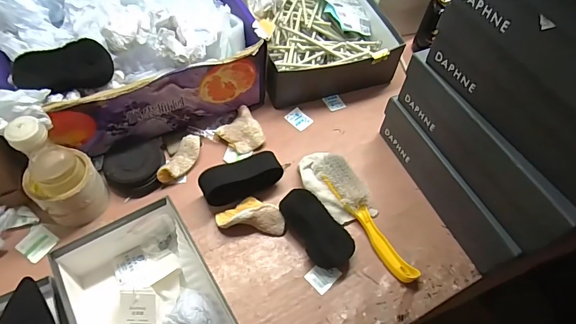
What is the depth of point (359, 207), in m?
0.571
